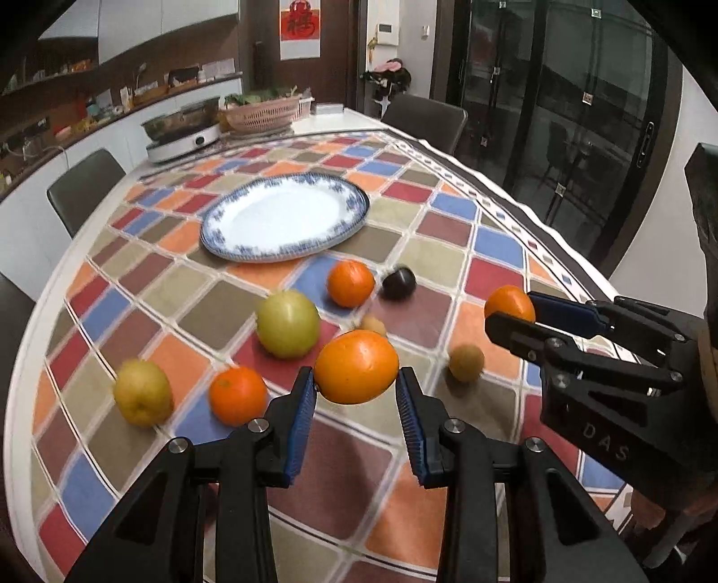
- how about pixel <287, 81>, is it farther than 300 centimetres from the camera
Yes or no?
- No.
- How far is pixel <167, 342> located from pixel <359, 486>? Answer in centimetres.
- 19.6 centimetres.
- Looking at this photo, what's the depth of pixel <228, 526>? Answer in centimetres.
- 4.1 centimetres.
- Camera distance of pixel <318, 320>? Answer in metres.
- 0.196 metres.
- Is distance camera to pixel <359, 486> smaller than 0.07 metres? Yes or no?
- No.
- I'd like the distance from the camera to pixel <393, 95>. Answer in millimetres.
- 1633 millimetres.
